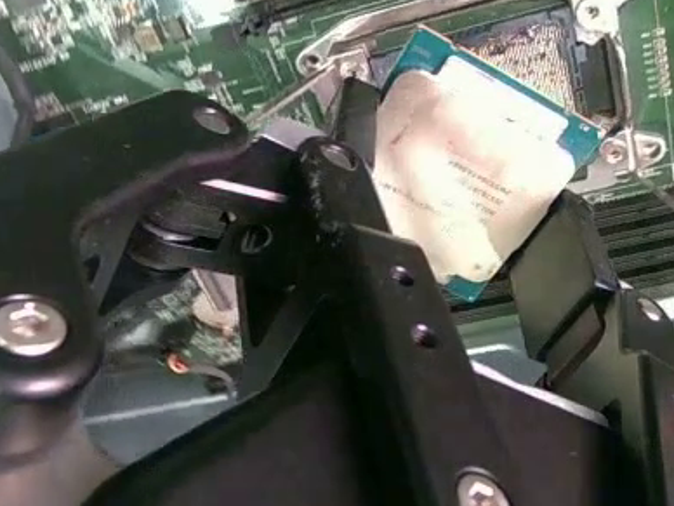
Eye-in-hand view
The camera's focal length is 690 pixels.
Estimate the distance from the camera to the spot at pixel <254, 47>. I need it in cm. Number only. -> 20.6
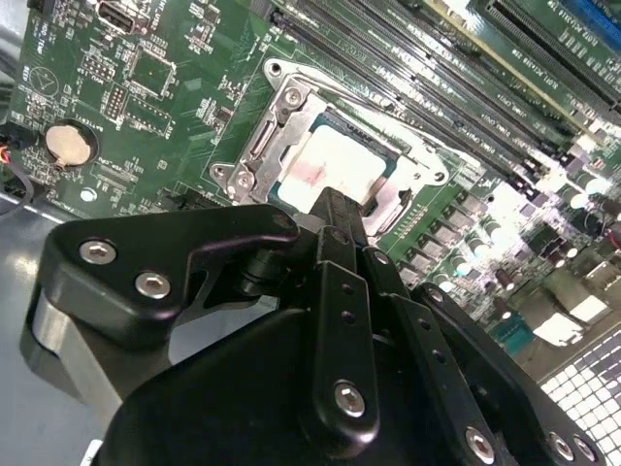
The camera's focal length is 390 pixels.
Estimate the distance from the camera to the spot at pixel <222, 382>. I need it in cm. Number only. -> 6.5
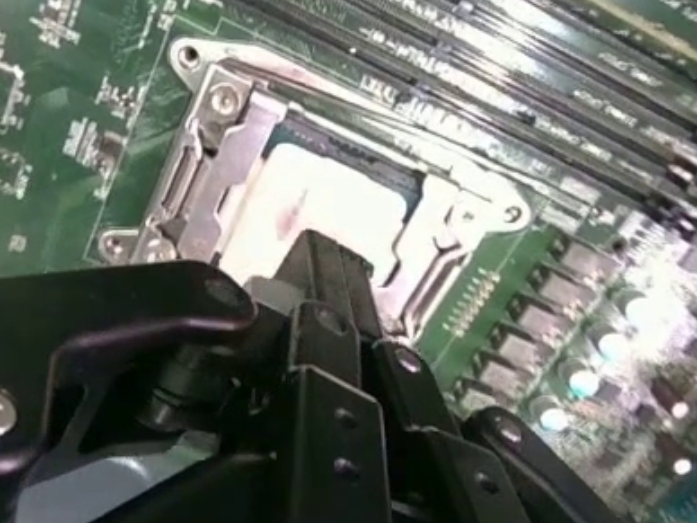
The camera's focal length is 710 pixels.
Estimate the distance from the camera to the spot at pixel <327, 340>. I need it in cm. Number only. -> 11.8
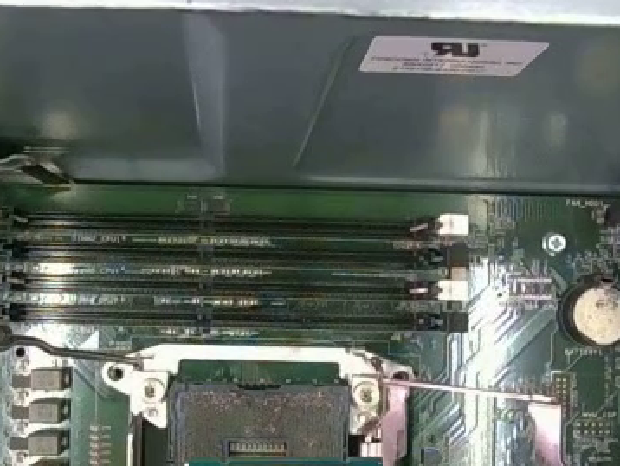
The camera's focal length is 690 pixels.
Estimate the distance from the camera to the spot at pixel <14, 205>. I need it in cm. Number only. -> 22.1
